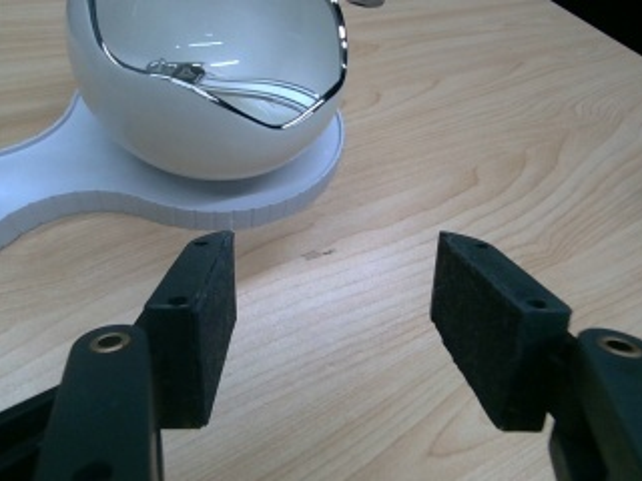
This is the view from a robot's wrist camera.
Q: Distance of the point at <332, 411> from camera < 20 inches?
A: Yes
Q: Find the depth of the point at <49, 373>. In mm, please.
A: 172 millimetres
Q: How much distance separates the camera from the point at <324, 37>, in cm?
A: 23.6 centimetres
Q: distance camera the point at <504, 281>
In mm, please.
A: 81 millimetres
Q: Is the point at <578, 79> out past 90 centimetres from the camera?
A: No
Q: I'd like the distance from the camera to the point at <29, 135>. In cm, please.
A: 24.7 centimetres
